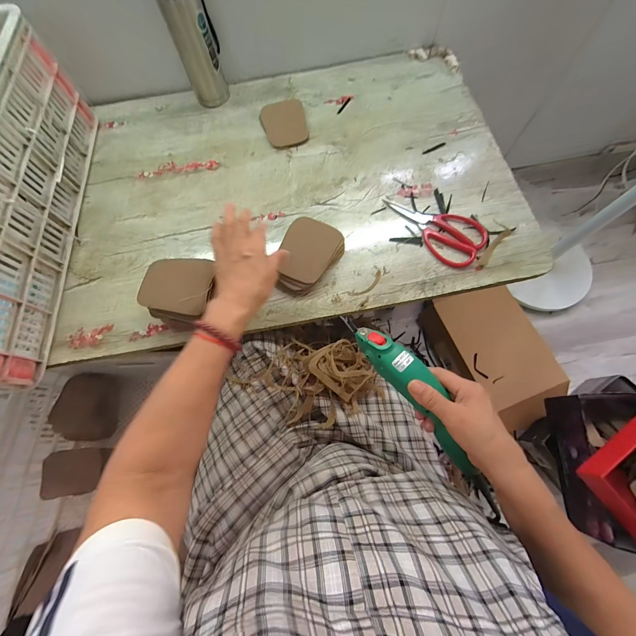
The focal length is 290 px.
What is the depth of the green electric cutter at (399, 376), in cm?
35.2
